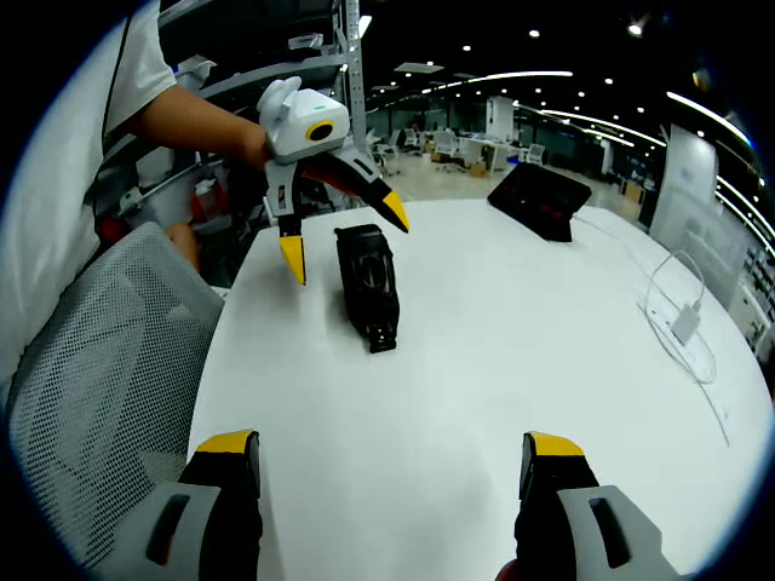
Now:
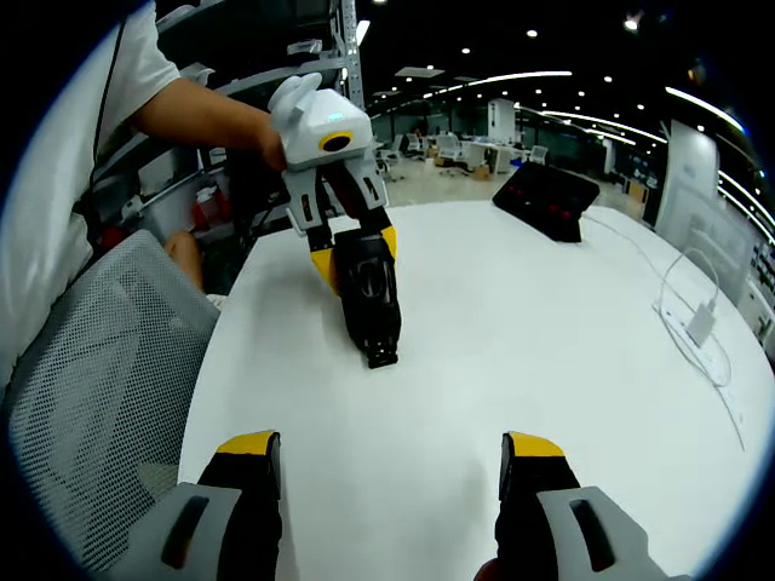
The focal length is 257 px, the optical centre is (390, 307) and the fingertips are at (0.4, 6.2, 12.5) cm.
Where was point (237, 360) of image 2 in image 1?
[244, 348]
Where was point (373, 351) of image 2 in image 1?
[374, 336]
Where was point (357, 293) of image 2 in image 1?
[360, 283]
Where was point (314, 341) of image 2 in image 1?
[316, 330]
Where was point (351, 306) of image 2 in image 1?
[352, 295]
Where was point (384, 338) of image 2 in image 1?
[384, 325]
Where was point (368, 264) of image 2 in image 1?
[370, 258]
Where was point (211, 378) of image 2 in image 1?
[217, 368]
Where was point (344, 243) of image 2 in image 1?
[346, 238]
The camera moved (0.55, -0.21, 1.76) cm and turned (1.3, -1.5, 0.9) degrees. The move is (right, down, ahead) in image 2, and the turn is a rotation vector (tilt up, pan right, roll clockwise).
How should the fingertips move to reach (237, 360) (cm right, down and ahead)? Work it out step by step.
Match in image 1: (244, 348)
Lens distortion: too large to triangulate
Depth by eye: about 22.3 cm
Right of the camera: about -15.4 cm
Down from the camera: about 5.3 cm
Offset = (right, down, depth) - fingertips = (-15.4, 5.3, 22.3) - (0.4, 6.2, 12.5) = (-15.8, -0.9, 9.8) cm
Is that point where the fingertips would close? no
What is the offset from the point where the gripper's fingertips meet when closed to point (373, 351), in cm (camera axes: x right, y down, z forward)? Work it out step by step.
Match in image 1: (374, 336)
Lens distortion: small
Corrected for the turn = (374, 336) rotated by (-1.3, 1.5, -0.9) degrees = (381, 342)
Disparity in y = 342 - 351 = -9 px, too small to triangulate
Depth by eye: about 20.6 cm
Right of the camera = (x - centre x) * depth / focal length = (373 - 390) * 20.6 / 257 = -1.4 cm
Down from the camera = (y - centre y) * depth / focal length = (351 - 307) * 20.6 / 257 = 3.5 cm
Offset = (right, down, depth) - fingertips = (-1.4, 3.5, 20.6) - (0.4, 6.2, 12.5) = (-1.8, -2.7, 8.1) cm
Is that point where the fingertips would close? no
